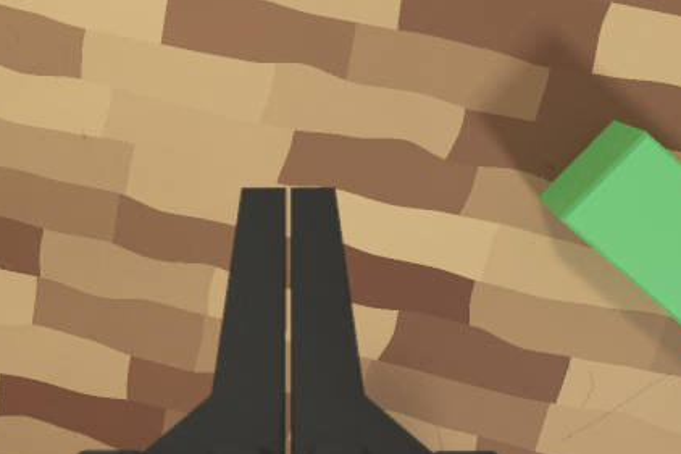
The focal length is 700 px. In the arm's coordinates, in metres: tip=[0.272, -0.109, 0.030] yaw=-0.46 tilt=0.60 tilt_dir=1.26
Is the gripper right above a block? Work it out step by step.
Block: at (662, 228)
Going straight down, the gripper lands at: (319, 138)
Error right in the image ≈ 0.088 m
Error up in the image ≈ -0.018 m
Image right, in the arm's axes = (cos(yaw), sin(yaw)) = (cos(-0.46), sin(-0.46)) = (0.896, -0.444)
Image up, in the arm's axes = (-sin(yaw), cos(yaw)) = (0.444, 0.896)
Move = error right · image right + error up · image up = 0.088 · (0.896, -0.444) + (-0.018) · (0.444, 0.896) = (0.071, -0.055) m
Target = tip + move = (0.272, -0.109) + (0.071, -0.055) = (0.343, -0.164) m
Distance to move = √(0.071² + (-0.055)²) = 0.090 m
Lined up (within 0.02 m)? 0.090 ≥ 0.02, so no
